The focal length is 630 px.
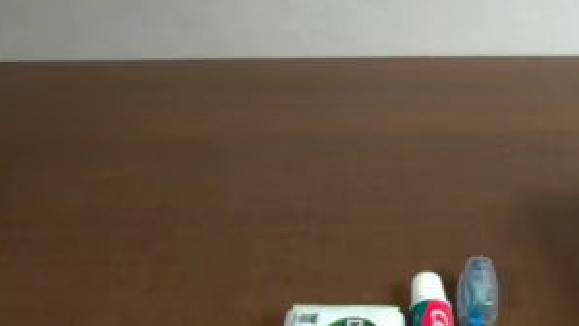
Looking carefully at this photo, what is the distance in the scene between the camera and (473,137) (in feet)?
1.543

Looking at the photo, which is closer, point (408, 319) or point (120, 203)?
point (408, 319)

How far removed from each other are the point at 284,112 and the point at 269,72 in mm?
83

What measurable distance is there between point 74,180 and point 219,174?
10.0cm

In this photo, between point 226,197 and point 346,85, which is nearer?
point 226,197

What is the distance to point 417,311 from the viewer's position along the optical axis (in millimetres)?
300

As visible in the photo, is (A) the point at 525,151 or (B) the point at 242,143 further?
(B) the point at 242,143

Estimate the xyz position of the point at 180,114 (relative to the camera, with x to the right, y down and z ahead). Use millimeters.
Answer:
(-87, -40, 534)

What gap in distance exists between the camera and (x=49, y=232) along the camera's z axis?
0.414 meters

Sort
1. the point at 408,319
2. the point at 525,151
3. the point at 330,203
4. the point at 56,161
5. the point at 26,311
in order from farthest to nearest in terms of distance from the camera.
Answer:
1. the point at 56,161
2. the point at 525,151
3. the point at 330,203
4. the point at 26,311
5. the point at 408,319

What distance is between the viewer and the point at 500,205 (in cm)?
39.7

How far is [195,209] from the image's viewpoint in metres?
0.423

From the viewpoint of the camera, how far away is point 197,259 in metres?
0.380

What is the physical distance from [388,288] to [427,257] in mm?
33

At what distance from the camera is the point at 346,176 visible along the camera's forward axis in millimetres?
441

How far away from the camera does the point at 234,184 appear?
44.3 centimetres

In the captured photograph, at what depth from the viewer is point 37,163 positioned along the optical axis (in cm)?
48.5

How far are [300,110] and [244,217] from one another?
0.477 feet

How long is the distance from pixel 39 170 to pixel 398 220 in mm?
260

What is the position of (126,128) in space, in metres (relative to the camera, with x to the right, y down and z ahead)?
(-0.126, -0.028, 0.521)

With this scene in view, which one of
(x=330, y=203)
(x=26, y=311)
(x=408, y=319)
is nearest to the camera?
(x=408, y=319)

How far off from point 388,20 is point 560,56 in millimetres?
175

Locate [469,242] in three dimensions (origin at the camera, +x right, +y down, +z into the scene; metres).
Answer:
(0.109, 0.048, 0.369)
